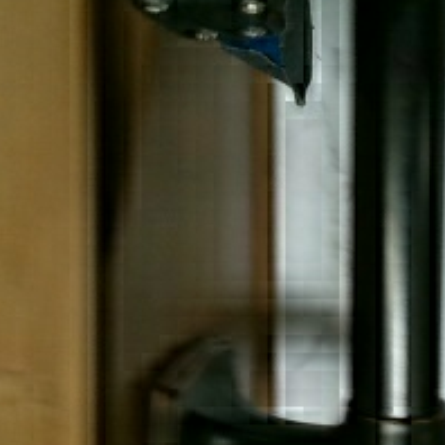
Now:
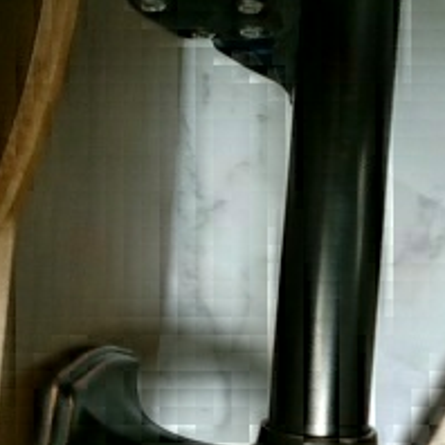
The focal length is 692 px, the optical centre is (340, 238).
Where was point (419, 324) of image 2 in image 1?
out of view
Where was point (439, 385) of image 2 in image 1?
out of view
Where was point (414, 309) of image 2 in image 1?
out of view
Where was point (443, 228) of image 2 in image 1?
out of view
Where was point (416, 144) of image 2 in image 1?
out of view
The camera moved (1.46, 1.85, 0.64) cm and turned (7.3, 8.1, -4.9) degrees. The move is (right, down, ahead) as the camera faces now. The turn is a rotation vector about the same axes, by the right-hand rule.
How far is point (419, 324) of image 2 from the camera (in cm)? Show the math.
In image 1: out of view, so can't triangulate
Estimated depth: about 21.9 cm
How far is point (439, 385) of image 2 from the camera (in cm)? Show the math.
In image 1: out of view, so can't triangulate
Estimated depth: about 21.7 cm
